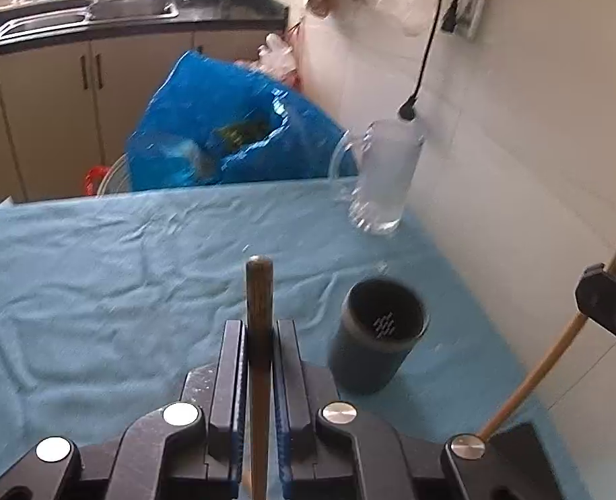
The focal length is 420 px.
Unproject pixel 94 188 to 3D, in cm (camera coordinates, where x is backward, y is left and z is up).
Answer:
(-90.0, 51.6, 14.8)

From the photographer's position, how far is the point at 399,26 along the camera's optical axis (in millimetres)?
654

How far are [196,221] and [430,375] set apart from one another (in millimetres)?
375

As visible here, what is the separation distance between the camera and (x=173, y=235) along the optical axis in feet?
1.775

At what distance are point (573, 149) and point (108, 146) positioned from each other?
150.6 cm

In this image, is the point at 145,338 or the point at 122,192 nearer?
the point at 145,338

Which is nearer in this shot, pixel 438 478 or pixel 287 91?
pixel 438 478

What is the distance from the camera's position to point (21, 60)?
1.060m

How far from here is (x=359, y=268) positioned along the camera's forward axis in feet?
1.822

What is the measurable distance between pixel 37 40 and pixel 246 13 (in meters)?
0.784

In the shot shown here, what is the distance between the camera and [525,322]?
1.936ft

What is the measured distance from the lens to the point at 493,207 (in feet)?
2.081

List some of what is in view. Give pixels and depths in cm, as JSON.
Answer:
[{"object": "dark brown chopstick", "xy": [258, 381], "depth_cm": 11.4}]

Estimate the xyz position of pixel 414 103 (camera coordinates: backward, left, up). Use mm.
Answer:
(-756, -214, 283)

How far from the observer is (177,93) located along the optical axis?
29.44 inches

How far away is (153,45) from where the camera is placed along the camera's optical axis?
4.052 feet

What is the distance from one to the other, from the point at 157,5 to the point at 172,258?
1.287 m
